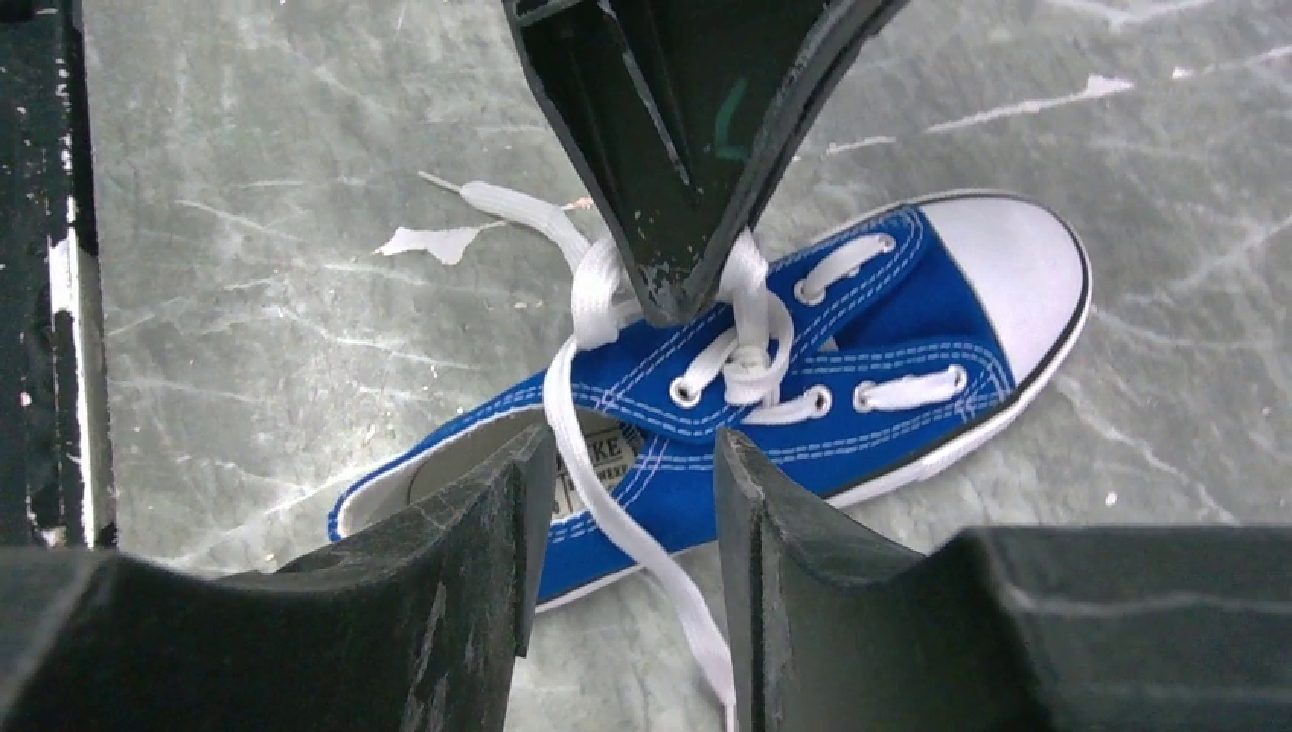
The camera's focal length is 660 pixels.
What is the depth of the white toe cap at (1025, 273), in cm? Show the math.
Real span ~ 5.5 cm
Edge pixels: (983, 196), (1062, 339)
Span in the image = sqrt((1062 - 983)**2 + (339 - 196)**2) = 163 px
Distance = focal length * real span / span in the image = 660 * 5.5 / 163 = 22.3 cm
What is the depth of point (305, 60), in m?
0.27
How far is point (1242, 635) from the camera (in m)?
0.03
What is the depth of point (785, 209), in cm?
26.4
